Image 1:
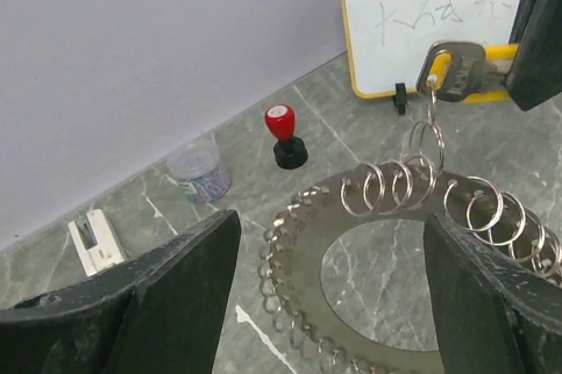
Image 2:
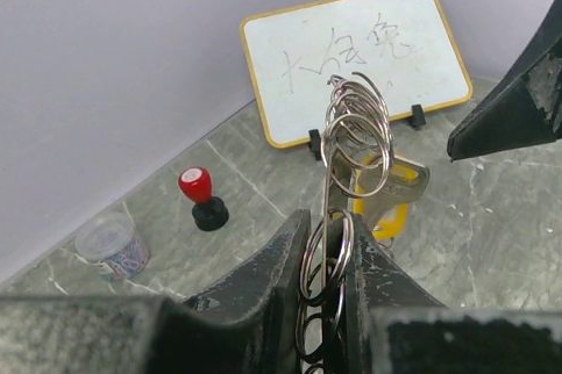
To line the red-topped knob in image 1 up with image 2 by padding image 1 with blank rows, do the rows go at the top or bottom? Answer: top
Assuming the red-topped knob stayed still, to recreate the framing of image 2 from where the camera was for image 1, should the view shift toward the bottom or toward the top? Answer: toward the top
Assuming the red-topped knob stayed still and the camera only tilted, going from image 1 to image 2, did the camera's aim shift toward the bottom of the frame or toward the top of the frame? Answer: toward the top of the frame
